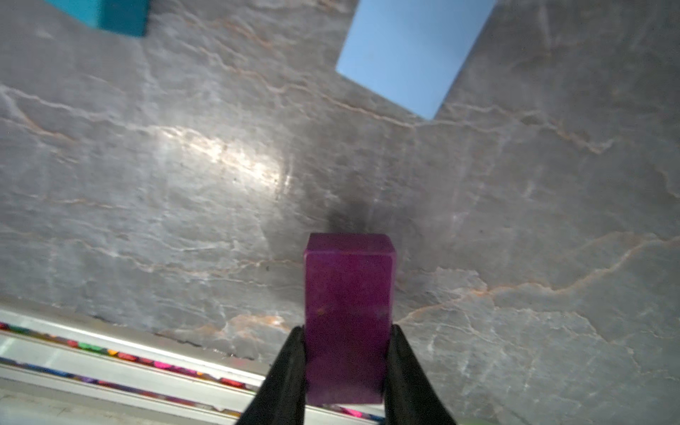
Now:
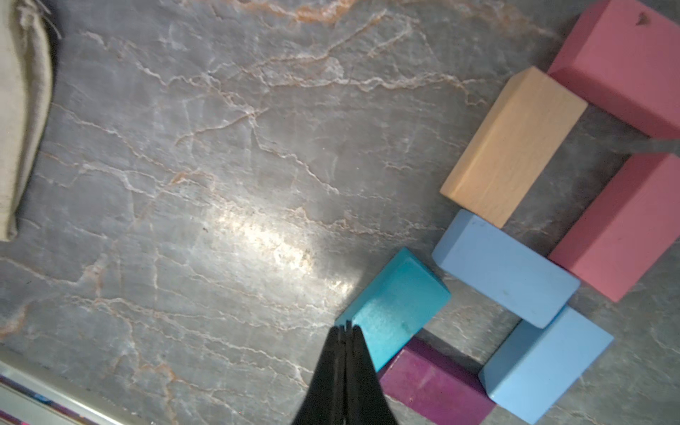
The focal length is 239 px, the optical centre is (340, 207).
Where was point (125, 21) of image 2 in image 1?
out of view
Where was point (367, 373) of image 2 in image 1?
on the gripper
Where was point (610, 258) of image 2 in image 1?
out of view
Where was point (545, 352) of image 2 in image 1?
out of view
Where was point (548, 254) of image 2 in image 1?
out of view
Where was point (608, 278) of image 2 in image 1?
out of view
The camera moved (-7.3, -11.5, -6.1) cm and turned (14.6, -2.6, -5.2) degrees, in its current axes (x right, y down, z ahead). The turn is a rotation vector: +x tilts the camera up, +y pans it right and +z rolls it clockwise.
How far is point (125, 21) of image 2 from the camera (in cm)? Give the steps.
Same point in image 1: out of view, so can't triangulate
Depth: about 11.8 cm
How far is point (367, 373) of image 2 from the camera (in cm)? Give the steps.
Same point in image 1: it moves with the camera, so can't triangulate
Depth: about 7.1 cm
